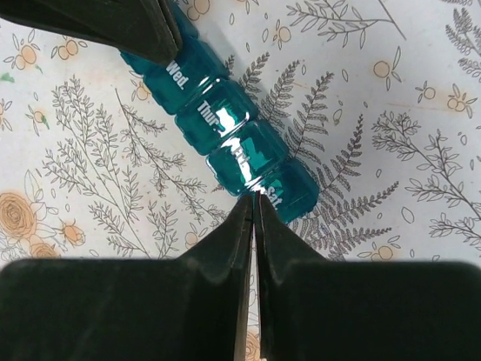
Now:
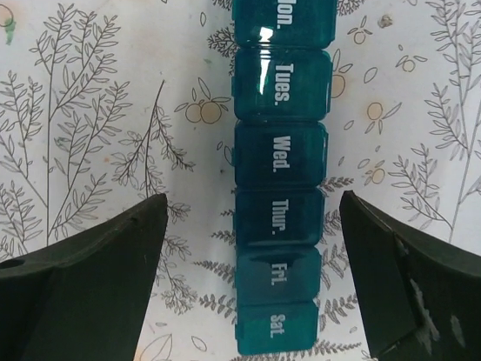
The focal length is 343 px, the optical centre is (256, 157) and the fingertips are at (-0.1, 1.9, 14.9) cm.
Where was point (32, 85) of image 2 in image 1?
[69, 141]
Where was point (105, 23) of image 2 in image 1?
[73, 82]
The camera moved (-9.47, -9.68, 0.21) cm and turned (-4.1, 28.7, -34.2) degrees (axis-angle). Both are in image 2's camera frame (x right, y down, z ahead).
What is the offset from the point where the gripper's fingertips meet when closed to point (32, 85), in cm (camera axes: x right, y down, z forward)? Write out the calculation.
Same point in image 1: (69, 141)
Lens distortion: small
Corrected for the turn = (69, 141) rotated by (4.1, -28.7, 34.2) degrees = (-179, -133)
Parallax in y = -133 - 85 = -218 px
Pixels from centre = -133 - 157 = -290 px
Depth = (focal length × move down - pixels from centre × move ahead) / parallax = (343 × (-9.68) - (-290) × 0.21) / (-218) = (-3320.24 - (-60.9)) / (-218) = -3259.34 / (-218) = 15.0 cm
Right of the camera = (x - centre x) × depth / focal length = (32 - 256) × 15.0 / 343 = -9.8 cm
Down from the camera = (y - centre y) × depth / focal length = (85 - 157) × 15.0 / 343 = -3.1 cm
From the fingertips = (right, down, depth) - fingertips = (-9.8, -3.1, 15.0) - (-0.1, 1.9, 14.9) = (-9.7, -5.0, 0.1) cm
Would the fingertips close on that exact spot? no
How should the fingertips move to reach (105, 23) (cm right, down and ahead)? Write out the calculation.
Same point in image 1: (73, 82)
Lens distortion: small
Corrected for the turn = (73, 82) rotated by (4.1, -28.7, 34.2) degrees = (-111, -198)
Parallax in y = -198 - 23 = -221 px
Pixels from centre = -198 - 157 = -355 px
Depth = (focal length × move down - pixels from centre × move ahead) / parallax = (343 × (-9.68) - (-355) × 0.21) / (-221) = (-3320.24 - (-74.55)) / (-221) = -3245.69 / (-221) = 14.7 cm
Right of the camera = (x - centre x) × depth / focal length = (105 - 256) × 14.7 / 343 = -6.5 cm
Down from the camera = (y - centre y) × depth / focal length = (23 - 157) × 14.7 / 343 = -5.7 cm
From the fingertips = (right, down, depth) - fingertips = (-6.5, -5.7, 14.7) - (-0.1, 1.9, 14.9) = (-6.4, -7.6, -0.2) cm
Would the fingertips close on that exact spot? no
